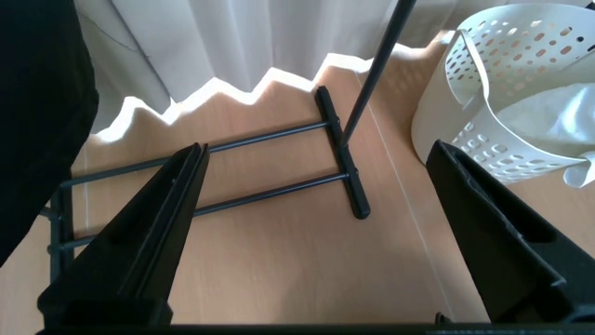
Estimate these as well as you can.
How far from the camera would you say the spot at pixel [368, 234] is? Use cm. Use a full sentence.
The estimated depth of the spot at pixel [368, 234] from the camera is 82.4 centimeters.
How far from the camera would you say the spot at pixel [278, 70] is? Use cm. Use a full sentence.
The estimated depth of the spot at pixel [278, 70] from the camera is 98.9 centimeters.
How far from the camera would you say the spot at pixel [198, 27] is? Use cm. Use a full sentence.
The estimated depth of the spot at pixel [198, 27] from the camera is 74.1 centimeters.
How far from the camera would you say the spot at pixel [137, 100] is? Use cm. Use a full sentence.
The estimated depth of the spot at pixel [137, 100] from the camera is 91.5 centimeters.
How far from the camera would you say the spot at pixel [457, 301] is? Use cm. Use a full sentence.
The estimated depth of the spot at pixel [457, 301] from the camera is 76.9 centimeters.
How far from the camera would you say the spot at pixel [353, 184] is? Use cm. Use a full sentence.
The estimated depth of the spot at pixel [353, 184] from the camera is 84.3 centimeters.
